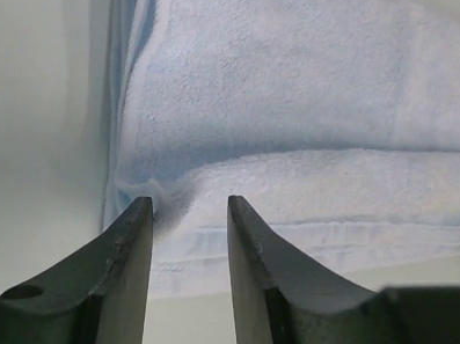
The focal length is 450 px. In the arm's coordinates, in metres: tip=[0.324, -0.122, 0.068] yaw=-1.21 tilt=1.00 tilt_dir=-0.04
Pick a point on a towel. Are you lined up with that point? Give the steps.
Towel: at (278, 81)
Going straight down, the gripper lands at: (117, 194)
Error right in the image ≈ 0.092 m
Error up in the image ≈ 0.057 m
Image right, in the arm's axes = (cos(yaw), sin(yaw)) = (cos(-1.21), sin(-1.21)) = (0.353, -0.936)
Image up, in the arm's axes = (-sin(yaw), cos(yaw)) = (0.936, 0.353)
Move = error right × image right + error up × image up = 0.092 × (0.353, -0.936) + 0.057 × (0.936, 0.353) = (0.086, -0.066) m
Goal = tip + move = (0.324, -0.122) + (0.086, -0.066) = (0.410, -0.188) m
Length of the move = √(0.086² + (-0.066)²) = 0.108 m
Lined up (within 0.02 m)? 0.108 ≥ 0.02, so no
